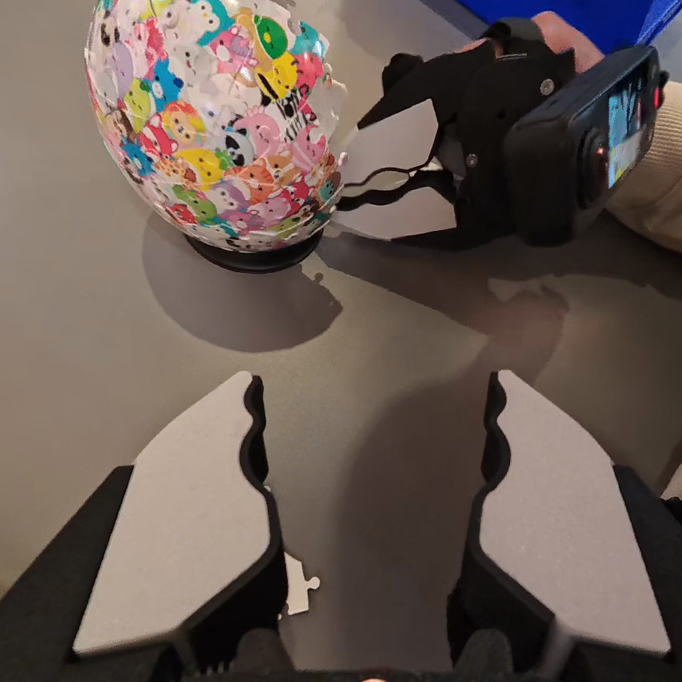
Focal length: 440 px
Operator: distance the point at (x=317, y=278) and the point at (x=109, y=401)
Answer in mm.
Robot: 140 mm
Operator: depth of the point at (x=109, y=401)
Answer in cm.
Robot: 24.4 cm
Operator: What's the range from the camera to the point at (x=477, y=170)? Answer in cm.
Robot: 23.4 cm
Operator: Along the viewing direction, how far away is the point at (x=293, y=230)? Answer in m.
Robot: 0.237 m
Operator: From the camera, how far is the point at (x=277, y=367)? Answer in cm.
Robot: 26.3 cm
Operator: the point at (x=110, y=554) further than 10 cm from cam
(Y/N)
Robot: N
